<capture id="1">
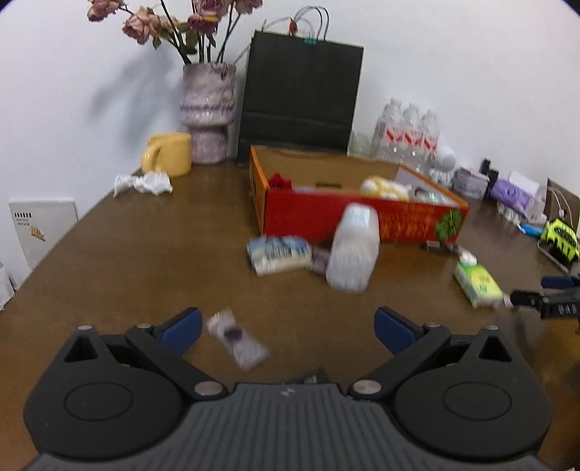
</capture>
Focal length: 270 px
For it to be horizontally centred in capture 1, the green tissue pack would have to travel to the left.
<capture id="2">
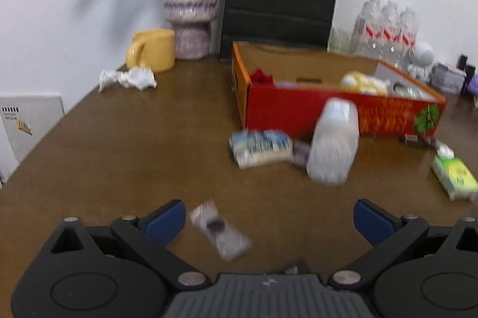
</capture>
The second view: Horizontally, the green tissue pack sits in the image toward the right.
